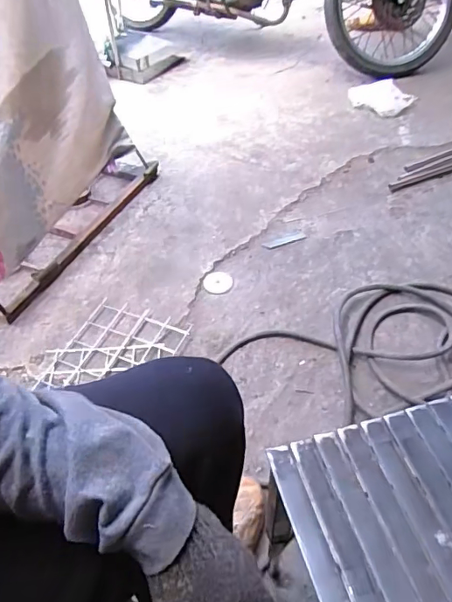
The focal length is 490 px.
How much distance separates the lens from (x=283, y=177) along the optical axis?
150.6cm

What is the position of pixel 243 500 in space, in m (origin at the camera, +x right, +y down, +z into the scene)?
(0.028, 0.318, 0.791)

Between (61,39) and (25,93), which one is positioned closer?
(25,93)

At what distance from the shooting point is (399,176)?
4.767 feet

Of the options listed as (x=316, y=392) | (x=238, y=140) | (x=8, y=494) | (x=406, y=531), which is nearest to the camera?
(x=8, y=494)

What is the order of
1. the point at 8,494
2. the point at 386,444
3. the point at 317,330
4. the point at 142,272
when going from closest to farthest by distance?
1. the point at 8,494
2. the point at 386,444
3. the point at 317,330
4. the point at 142,272

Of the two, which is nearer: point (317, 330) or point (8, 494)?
point (8, 494)

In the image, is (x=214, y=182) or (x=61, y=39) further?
(x=214, y=182)

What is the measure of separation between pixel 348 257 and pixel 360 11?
4.083 ft

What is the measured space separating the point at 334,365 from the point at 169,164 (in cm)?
87.9

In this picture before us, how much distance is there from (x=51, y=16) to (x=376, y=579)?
4.004 feet

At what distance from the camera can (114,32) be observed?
1.975m

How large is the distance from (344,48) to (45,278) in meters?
1.433

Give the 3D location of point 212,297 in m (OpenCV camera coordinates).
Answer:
(-0.034, -0.009, 1.161)

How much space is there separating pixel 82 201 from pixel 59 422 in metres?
1.171

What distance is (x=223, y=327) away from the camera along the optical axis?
3.580 feet

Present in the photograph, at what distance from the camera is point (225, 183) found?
148.4 centimetres

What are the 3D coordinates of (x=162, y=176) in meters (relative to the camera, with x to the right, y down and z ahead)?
(-0.200, -0.391, 1.505)

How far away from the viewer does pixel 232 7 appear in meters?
1.987

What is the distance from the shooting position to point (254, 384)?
39.12 inches

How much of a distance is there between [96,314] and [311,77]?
1363mm

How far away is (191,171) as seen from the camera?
1.518 meters

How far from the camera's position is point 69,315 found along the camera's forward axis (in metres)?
1.127
